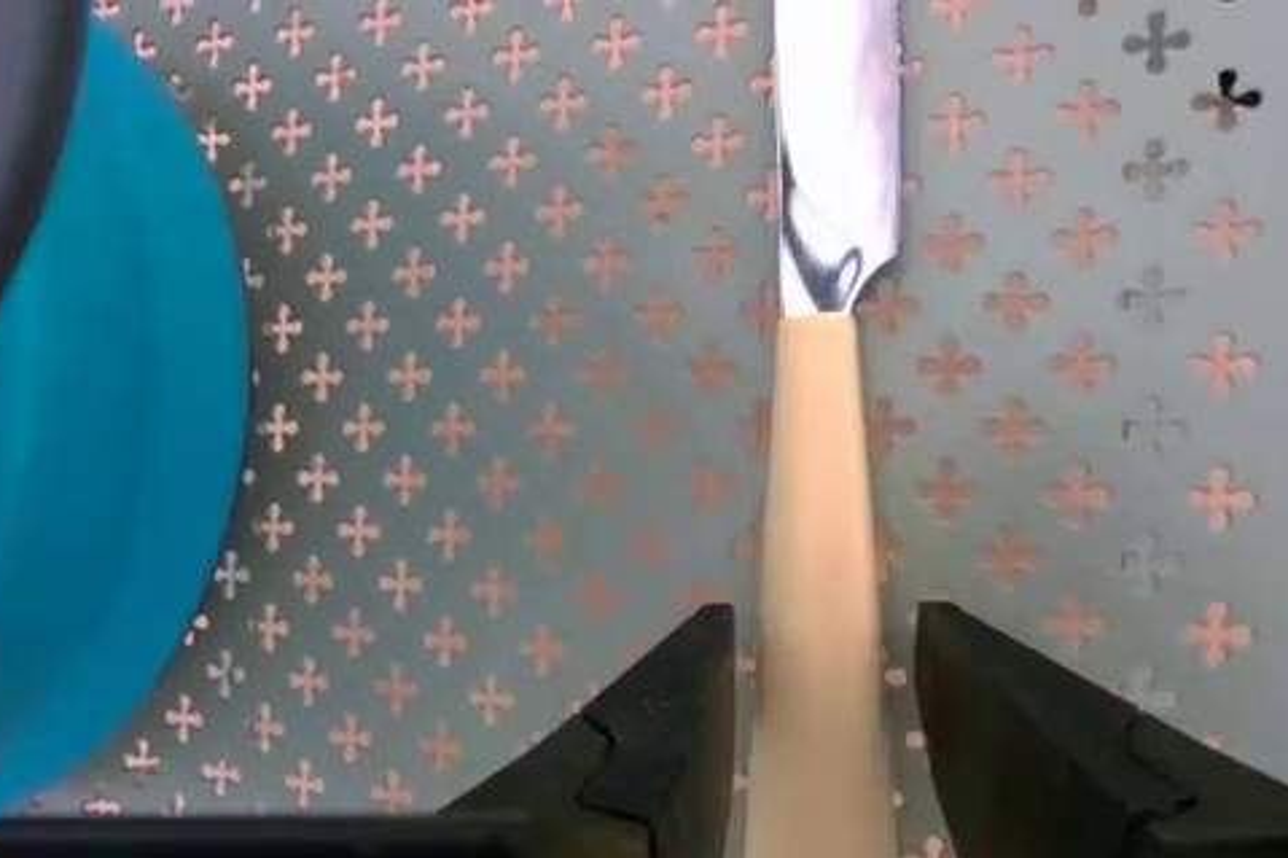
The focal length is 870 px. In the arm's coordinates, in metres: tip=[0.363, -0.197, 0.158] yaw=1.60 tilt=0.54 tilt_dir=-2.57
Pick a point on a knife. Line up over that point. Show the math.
Knife: pixel (821, 512)
Where the gripper would land: (822, 637)
Offset right in the image ≈ 0.000 m
Offset up in the image ≈ 0.015 m
Image right, in the arm's axes = (cos(yaw), sin(yaw)) = (cos(1.60), sin(1.60)) = (-0.029, 1.000)
Image up, in the arm's axes = (-sin(yaw), cos(yaw)) = (-1.000, -0.029)
Move = offset right × image right + offset up × image up = 0.000 × (-0.029, 1.000) + 0.015 × (-1.000, -0.029) = (-0.015, 0.000) m
New position = tip + move = (0.363, -0.197) + (-0.015, 0.000) = (0.348, -0.197) m
Length of the move = √((-0.015)² + 0.000²) = 0.015 m
Already lined up (within 0.02 m)? 0.015 < 0.02, so yes
